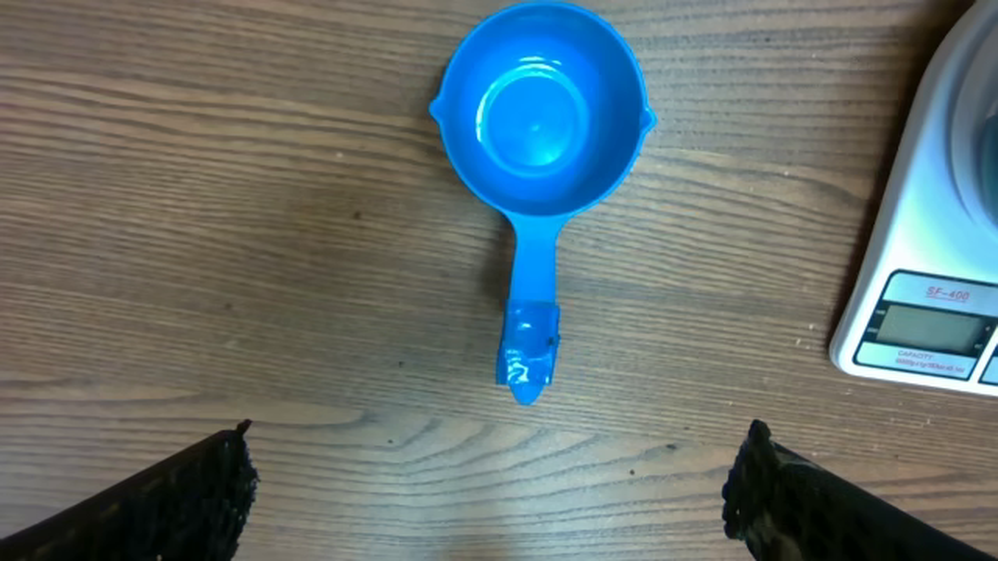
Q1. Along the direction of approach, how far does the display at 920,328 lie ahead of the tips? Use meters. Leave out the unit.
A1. 0.157

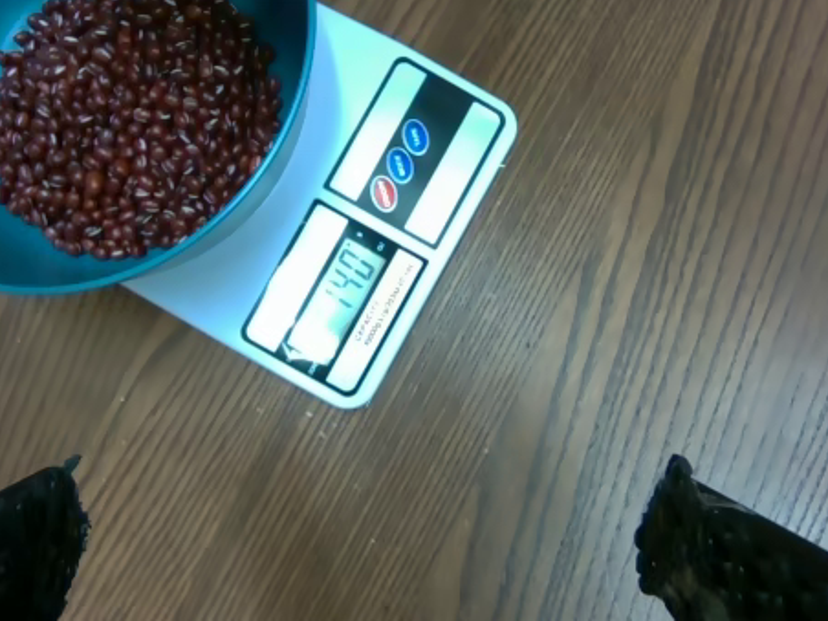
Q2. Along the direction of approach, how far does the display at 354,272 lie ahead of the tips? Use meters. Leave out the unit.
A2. 0.162

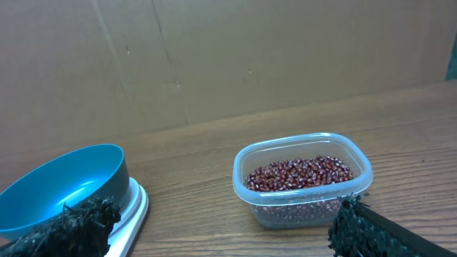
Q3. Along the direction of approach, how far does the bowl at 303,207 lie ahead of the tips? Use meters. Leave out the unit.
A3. 0.122

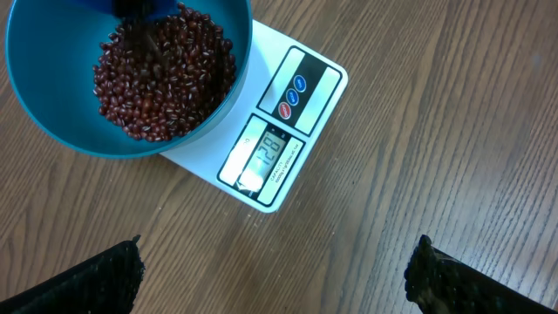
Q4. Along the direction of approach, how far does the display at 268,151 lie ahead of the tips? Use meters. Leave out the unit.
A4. 0.162

